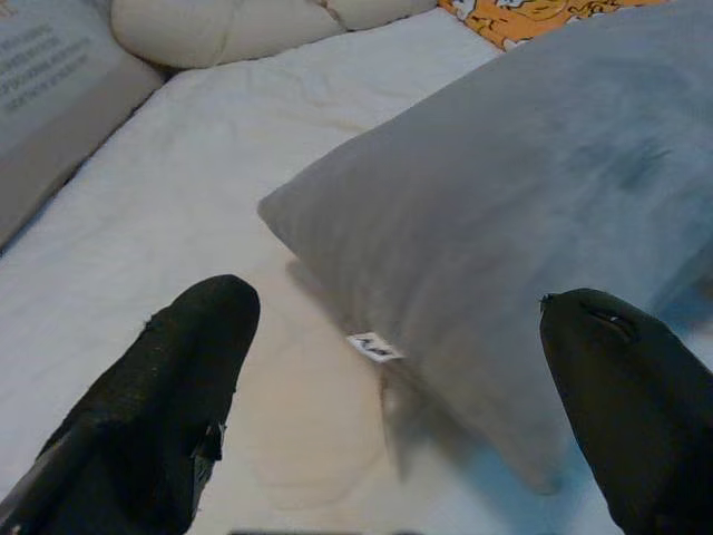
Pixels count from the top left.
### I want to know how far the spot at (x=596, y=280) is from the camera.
19 cm

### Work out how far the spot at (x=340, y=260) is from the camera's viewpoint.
30 cm

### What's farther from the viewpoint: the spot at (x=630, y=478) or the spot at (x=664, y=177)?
the spot at (x=664, y=177)

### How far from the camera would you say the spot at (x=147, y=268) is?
42 cm

